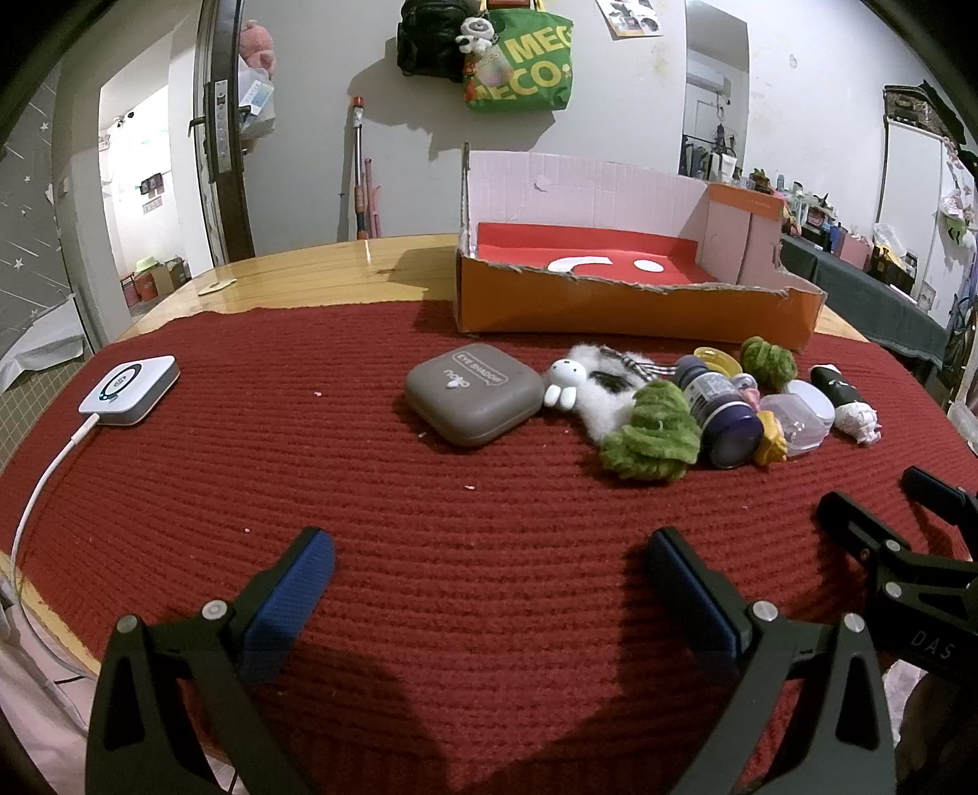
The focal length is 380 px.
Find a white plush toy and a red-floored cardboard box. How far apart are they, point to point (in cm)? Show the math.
White plush toy: at (565, 373), depth ≈ 15.4 cm
Red-floored cardboard box: at (731, 227), depth ≈ 28.8 cm
Gap in the image plane ≈ 28.3 cm
Depth gap = 28.8 - 15.4 = 13.4 cm
Distance = √(gap in the image plane² + depth gap²) = √(28.3² + 13.4²) = 31.3 cm
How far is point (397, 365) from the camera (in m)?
0.189
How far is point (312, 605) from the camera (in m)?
0.088
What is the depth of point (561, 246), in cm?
35.7
